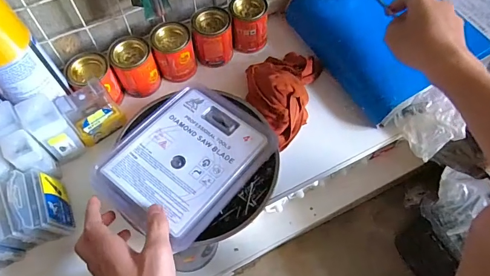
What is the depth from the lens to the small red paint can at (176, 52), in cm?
51.5
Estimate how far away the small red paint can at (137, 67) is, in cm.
50.3
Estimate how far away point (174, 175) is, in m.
0.405
